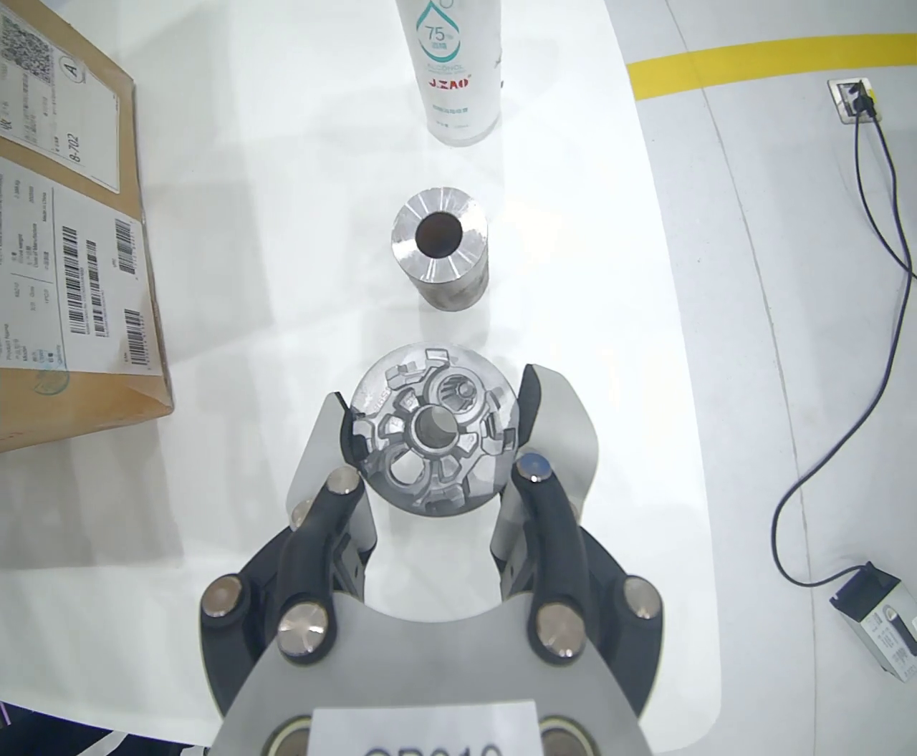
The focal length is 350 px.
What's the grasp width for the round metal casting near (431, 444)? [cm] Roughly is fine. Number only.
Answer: 5
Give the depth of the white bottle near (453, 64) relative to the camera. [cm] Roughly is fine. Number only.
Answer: 13
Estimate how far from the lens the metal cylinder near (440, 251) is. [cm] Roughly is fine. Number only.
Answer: 14
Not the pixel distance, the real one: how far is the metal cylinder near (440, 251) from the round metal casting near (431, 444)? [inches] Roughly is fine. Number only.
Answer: 3
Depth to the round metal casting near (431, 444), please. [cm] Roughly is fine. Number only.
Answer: 11
